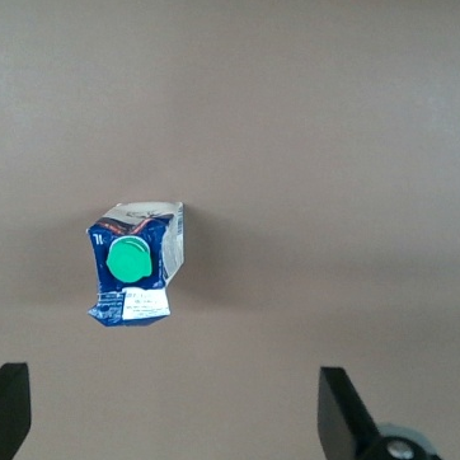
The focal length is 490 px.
[INFO] the green cap @ x=127, y=261 lateral position vs fingertips: Left by 1.9 in
